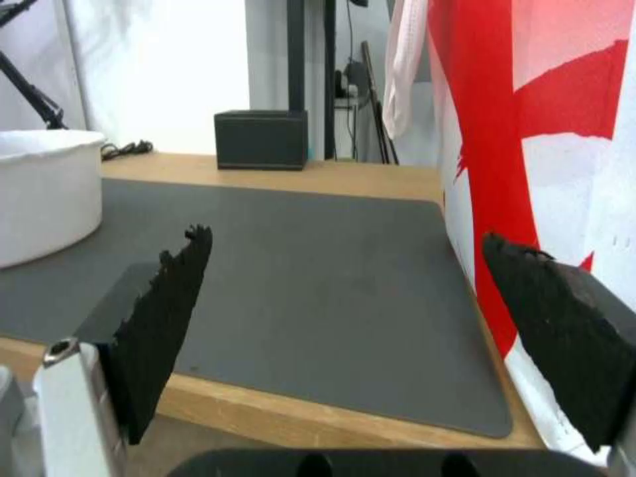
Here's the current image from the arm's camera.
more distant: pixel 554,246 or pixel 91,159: Pixel 91,159.
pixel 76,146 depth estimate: 37.9 cm.
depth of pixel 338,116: 193.0 cm.
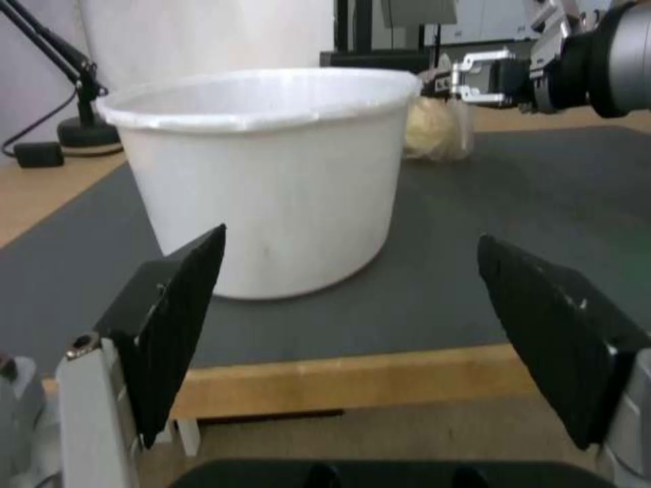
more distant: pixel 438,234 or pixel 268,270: Pixel 438,234.
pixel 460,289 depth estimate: 21.9 cm.
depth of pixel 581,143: 47.0 cm.
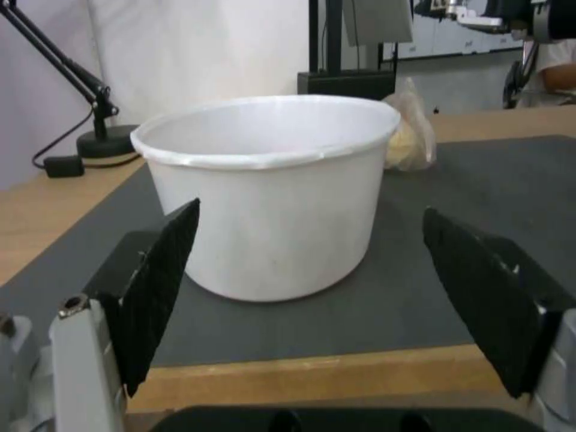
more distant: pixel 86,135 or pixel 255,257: Pixel 86,135.
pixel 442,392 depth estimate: 19.2 cm.
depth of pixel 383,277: 24.4 cm.
